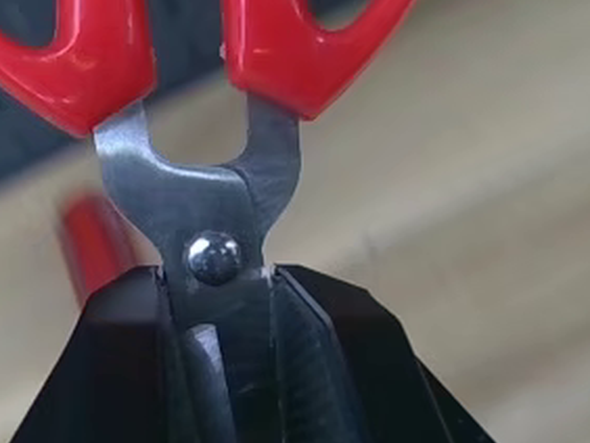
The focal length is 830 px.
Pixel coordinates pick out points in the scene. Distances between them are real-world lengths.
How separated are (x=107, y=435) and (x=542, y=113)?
0.22 m

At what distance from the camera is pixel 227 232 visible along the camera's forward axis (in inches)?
3.61

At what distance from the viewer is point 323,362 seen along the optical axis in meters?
0.08

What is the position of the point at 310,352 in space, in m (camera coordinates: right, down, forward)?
(0.001, 0.013, 0.082)

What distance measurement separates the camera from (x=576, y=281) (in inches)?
8.96

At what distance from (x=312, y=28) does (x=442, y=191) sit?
0.545ft

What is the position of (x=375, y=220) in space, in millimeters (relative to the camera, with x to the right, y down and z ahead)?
(23, 0, 251)

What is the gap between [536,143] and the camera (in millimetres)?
257

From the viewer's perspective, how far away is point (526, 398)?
0.693 ft

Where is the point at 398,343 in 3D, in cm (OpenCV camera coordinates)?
(0.9, 1.1, 8.0)

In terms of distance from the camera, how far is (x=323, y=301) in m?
0.09

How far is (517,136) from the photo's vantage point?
260mm

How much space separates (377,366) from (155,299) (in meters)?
0.03

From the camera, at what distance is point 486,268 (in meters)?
0.23

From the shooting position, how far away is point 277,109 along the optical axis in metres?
0.09

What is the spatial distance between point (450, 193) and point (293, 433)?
0.570 ft
